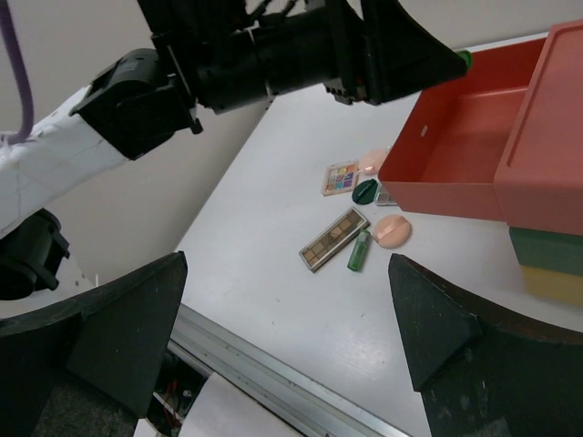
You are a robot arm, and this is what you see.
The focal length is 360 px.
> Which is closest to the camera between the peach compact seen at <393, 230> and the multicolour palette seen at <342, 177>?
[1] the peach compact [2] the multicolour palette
[1] the peach compact
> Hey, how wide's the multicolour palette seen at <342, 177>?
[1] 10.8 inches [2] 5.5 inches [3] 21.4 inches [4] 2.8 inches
[4] 2.8 inches
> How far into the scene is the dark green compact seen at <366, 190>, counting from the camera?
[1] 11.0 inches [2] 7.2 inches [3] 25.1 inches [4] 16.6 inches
[3] 25.1 inches
